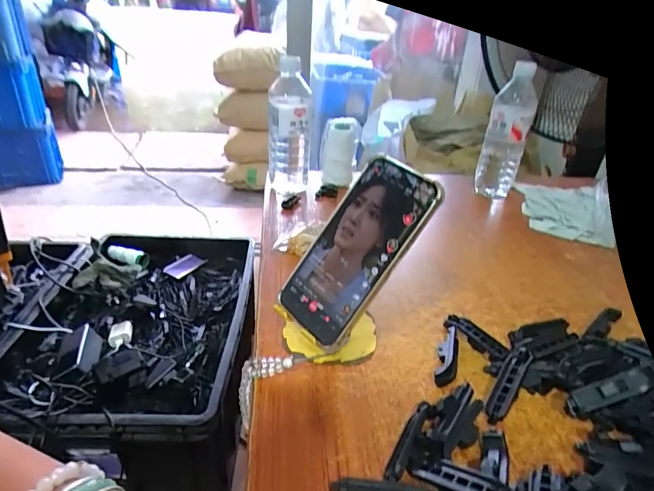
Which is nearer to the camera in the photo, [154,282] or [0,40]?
[154,282]

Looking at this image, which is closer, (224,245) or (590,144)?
(590,144)

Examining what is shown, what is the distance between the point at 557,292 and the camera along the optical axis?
1.658 ft

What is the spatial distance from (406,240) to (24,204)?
241.6 cm

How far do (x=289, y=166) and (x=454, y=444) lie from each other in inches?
19.56

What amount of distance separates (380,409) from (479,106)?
1293 millimetres

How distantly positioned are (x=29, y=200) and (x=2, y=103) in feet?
1.574

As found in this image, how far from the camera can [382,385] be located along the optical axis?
14.16 inches

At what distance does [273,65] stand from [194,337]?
1556 millimetres

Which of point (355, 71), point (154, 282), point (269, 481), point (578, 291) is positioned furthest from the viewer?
point (355, 71)

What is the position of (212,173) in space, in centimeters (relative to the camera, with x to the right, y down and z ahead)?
(-68.1, -42.6, 243.4)

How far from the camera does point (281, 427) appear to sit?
1.036ft

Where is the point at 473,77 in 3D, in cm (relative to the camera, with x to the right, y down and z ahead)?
(68.2, -78.6, 191.5)

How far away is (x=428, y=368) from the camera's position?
38.2 centimetres

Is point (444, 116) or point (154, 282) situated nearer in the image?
point (154, 282)

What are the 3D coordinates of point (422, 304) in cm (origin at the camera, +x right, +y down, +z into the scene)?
(10.7, 6.6, 45.9)

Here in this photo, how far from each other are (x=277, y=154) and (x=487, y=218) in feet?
1.288

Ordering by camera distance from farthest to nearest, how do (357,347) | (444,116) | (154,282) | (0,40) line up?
1. (0,40)
2. (444,116)
3. (154,282)
4. (357,347)

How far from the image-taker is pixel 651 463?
11.28 inches

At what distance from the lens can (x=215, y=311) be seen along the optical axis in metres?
0.938

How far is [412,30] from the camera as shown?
2.541 meters

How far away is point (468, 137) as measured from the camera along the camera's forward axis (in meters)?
1.136

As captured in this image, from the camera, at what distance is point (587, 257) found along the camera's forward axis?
58.8 cm
